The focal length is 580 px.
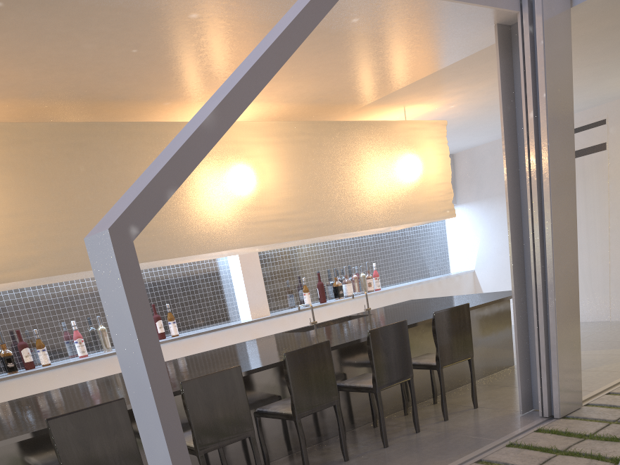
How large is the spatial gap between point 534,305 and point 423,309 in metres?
0.82

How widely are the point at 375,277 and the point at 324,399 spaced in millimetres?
2301

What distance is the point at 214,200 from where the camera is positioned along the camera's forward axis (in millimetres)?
2237

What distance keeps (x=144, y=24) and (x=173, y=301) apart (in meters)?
1.88

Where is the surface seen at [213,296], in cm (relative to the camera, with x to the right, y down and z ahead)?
(-55, 35, 345)

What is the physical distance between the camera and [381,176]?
274 centimetres

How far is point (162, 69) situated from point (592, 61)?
70.5 inches

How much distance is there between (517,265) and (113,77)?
136 centimetres

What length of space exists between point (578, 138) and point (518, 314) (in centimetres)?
220

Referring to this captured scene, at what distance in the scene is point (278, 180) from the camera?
2.42m

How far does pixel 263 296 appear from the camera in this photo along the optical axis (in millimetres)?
3499

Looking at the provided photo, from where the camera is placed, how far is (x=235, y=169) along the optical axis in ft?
7.59

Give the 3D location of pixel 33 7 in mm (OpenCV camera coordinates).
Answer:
(-558, -418, 1449)

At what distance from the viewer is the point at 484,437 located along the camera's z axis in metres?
1.85

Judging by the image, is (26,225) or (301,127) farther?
(301,127)

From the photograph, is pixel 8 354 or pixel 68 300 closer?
pixel 8 354

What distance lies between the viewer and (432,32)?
2.06 m

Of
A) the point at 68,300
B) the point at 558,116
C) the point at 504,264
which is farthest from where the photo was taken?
the point at 504,264

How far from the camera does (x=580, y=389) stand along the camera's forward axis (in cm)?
199

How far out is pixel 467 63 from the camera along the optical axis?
8.05 feet

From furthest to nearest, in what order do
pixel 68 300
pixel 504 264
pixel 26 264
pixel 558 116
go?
pixel 504 264, pixel 68 300, pixel 558 116, pixel 26 264

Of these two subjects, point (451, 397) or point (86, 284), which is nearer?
point (451, 397)

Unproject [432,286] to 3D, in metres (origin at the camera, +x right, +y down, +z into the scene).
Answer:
(0.86, 0.36, 4.25)
